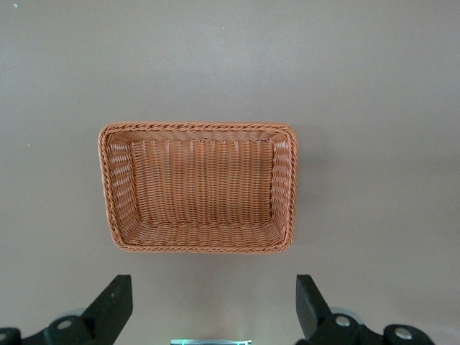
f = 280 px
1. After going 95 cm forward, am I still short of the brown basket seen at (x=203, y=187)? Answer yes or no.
no
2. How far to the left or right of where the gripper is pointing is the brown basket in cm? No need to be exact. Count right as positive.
-5
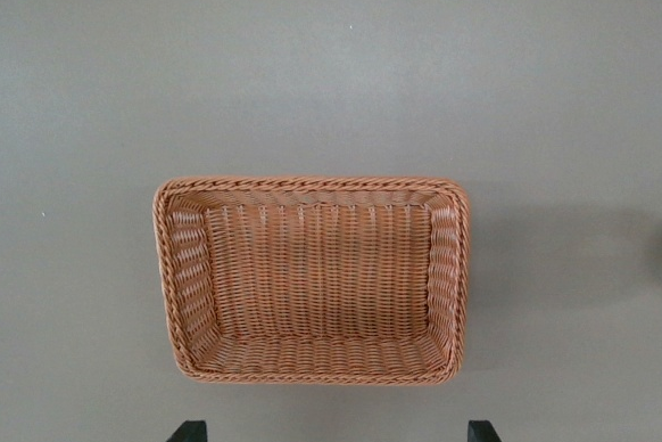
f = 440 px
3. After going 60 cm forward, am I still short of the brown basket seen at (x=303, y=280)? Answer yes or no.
no
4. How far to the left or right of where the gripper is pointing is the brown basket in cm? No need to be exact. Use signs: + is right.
-7
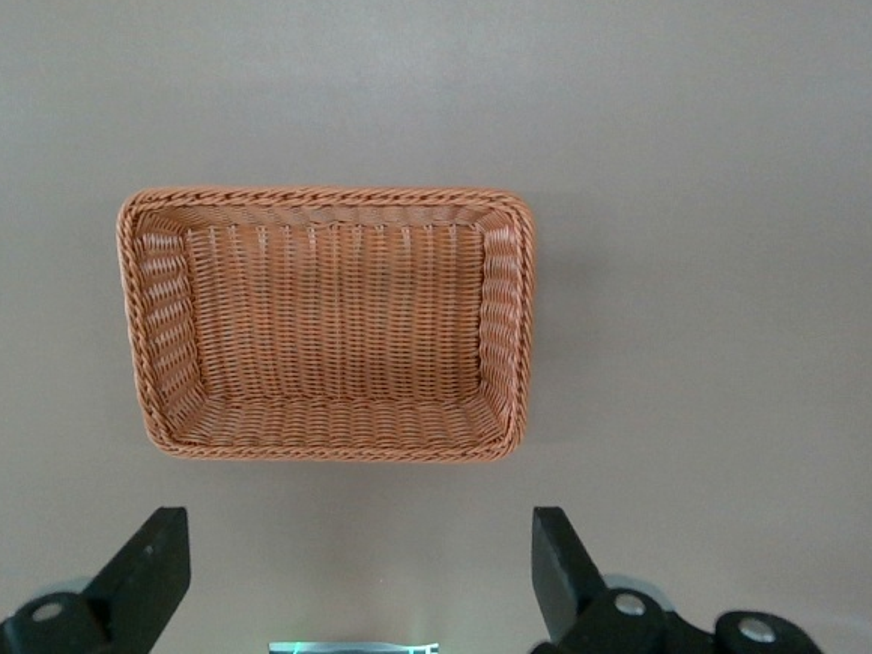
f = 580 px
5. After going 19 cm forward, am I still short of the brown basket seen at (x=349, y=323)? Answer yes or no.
yes
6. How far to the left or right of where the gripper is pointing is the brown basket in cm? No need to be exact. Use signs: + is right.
-4
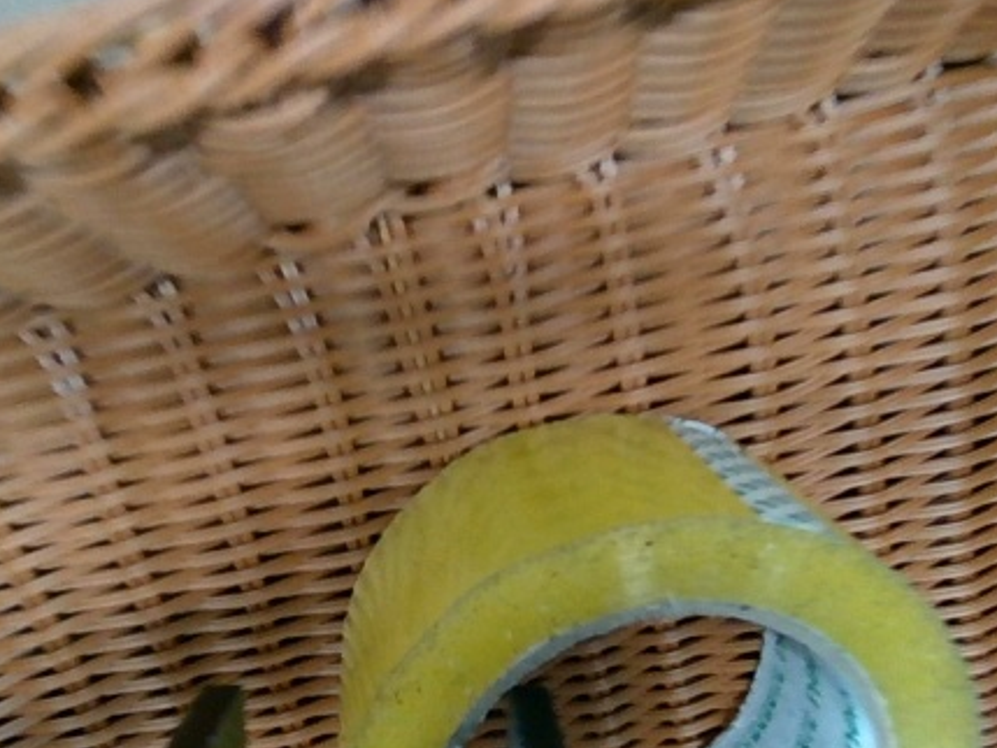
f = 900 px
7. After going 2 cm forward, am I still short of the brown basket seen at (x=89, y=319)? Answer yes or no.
no
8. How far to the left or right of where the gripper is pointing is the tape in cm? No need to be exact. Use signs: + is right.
+3
